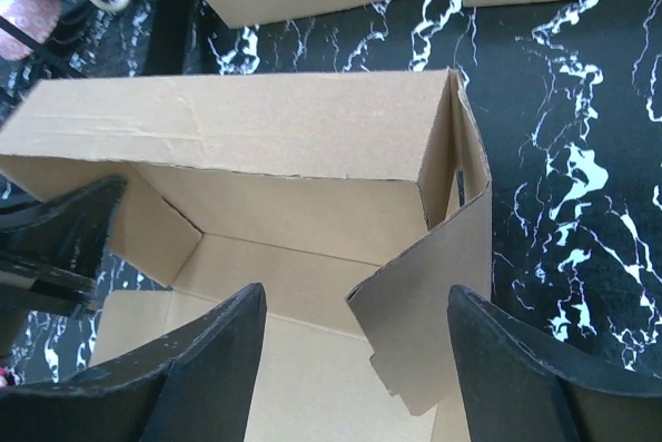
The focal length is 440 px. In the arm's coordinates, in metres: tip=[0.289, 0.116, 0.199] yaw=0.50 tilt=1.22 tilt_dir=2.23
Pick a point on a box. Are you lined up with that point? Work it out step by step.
Box: at (332, 163)
Spot straight below the gripper: (355, 294)
Offset right in the picture ≈ -0.010 m
Offset up in the picture ≈ 0.051 m
Picture right, in the arm's axes = (cos(yaw), sin(yaw)) = (cos(0.50), sin(0.50)) = (0.878, 0.479)
Picture up, in the arm's axes = (-sin(yaw), cos(yaw)) = (-0.479, 0.878)
Move = offset right × picture right + offset up × picture up = -0.010 × (0.878, 0.479) + 0.051 × (-0.479, 0.878) = (-0.033, 0.040) m
Target = tip + move = (0.289, 0.116) + (-0.033, 0.040) = (0.256, 0.156) m
Distance to move = √((-0.033)² + 0.040²) = 0.052 m
Lined up (within 0.02 m)? 0.052 ≥ 0.02, so no
